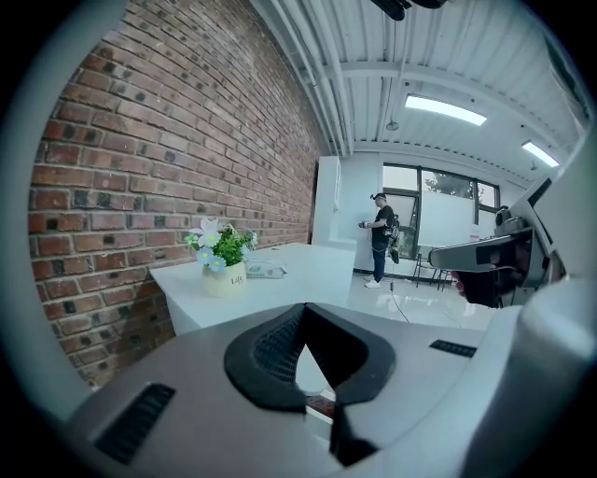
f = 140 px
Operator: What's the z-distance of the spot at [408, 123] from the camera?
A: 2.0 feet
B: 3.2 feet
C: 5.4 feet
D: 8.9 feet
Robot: C: 5.4 feet
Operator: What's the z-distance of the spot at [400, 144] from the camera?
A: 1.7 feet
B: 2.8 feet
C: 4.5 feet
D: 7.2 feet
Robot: D: 7.2 feet
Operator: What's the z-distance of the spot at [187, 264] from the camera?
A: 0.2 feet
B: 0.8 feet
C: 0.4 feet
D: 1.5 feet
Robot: D: 1.5 feet
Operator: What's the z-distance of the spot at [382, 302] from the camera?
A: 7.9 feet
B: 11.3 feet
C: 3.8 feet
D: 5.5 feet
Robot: D: 5.5 feet
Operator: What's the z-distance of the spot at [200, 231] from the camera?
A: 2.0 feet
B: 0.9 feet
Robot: B: 0.9 feet
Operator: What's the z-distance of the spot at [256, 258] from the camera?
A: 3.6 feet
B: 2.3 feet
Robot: B: 2.3 feet
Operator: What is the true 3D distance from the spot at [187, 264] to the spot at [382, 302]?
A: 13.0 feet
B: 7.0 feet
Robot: B: 7.0 feet
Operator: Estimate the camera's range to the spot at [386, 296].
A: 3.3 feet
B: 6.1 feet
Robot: B: 6.1 feet
